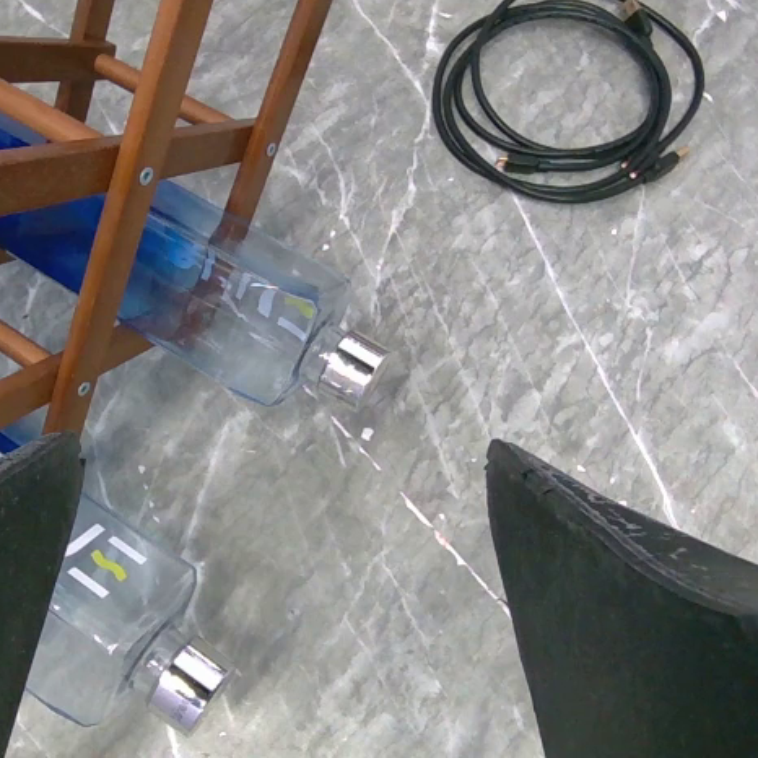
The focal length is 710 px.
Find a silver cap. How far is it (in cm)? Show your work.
Location: (194, 677)
Edges: (166, 670), (212, 700)
Size in the image = √((212 − 166)² + (700 − 670)²) = 55 px
Physical size ≈ 2.2 cm
Distance = focal length × physical size / size in the image = 710 × 2.2 / 55 = 28.4 cm
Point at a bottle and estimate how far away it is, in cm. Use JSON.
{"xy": [117, 651], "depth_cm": 26.8}
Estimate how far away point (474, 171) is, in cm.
45.4
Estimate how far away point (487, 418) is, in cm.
39.8
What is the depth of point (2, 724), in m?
0.11
